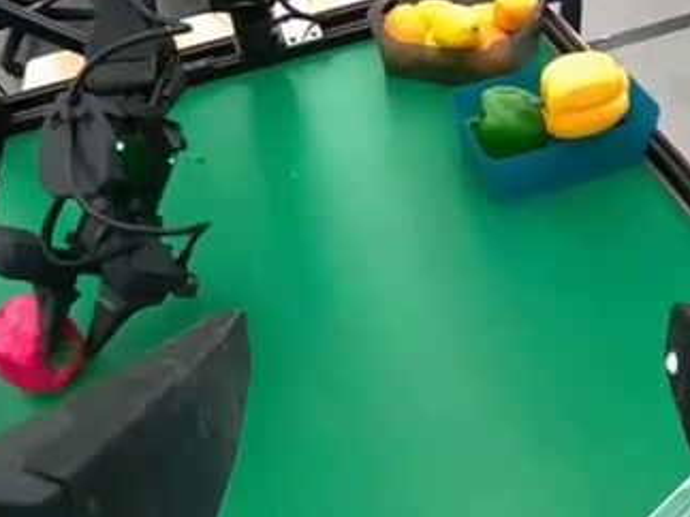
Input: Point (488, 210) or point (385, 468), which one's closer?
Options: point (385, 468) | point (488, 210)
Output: point (385, 468)
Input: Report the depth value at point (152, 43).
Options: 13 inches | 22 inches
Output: 22 inches
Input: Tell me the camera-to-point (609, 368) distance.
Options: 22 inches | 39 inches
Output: 22 inches
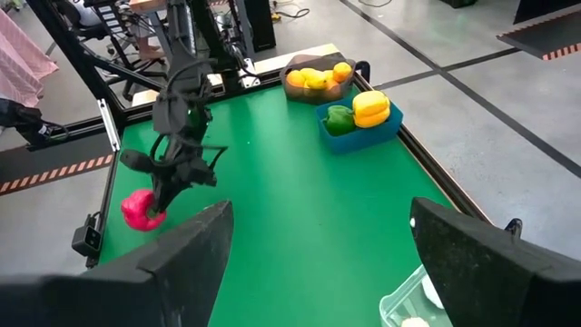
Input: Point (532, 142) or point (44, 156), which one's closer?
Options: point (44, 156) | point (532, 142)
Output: point (532, 142)
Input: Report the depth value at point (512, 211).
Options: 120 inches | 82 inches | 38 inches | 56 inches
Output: 56 inches
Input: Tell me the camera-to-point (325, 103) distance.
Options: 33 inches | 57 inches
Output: 33 inches
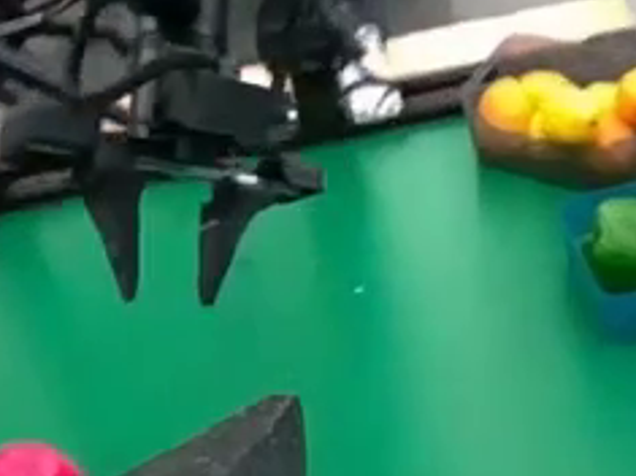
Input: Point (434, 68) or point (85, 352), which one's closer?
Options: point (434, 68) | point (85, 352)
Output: point (85, 352)
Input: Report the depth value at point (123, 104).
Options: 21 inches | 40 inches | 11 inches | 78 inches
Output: 21 inches
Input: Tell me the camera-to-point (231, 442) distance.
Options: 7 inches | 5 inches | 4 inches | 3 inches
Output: 4 inches
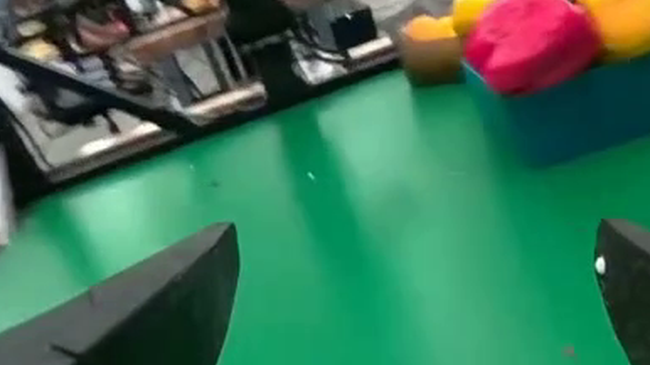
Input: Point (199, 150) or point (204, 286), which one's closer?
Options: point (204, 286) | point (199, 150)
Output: point (204, 286)
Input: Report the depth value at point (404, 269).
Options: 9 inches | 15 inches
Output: 15 inches
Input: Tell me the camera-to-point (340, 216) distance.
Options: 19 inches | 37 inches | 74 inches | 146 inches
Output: 19 inches
